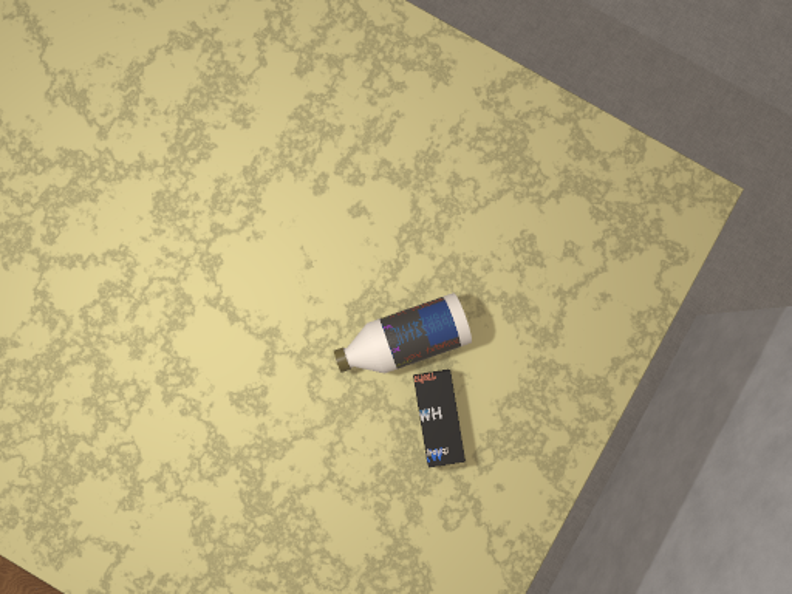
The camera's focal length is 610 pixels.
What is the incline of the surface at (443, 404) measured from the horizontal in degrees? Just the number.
0
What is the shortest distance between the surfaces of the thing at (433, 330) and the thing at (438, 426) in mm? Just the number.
15
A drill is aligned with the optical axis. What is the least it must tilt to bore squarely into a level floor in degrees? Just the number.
5
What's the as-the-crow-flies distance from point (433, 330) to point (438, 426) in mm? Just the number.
124
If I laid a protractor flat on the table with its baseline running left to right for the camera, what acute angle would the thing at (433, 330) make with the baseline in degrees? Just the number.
19
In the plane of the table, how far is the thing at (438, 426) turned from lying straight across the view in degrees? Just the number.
81
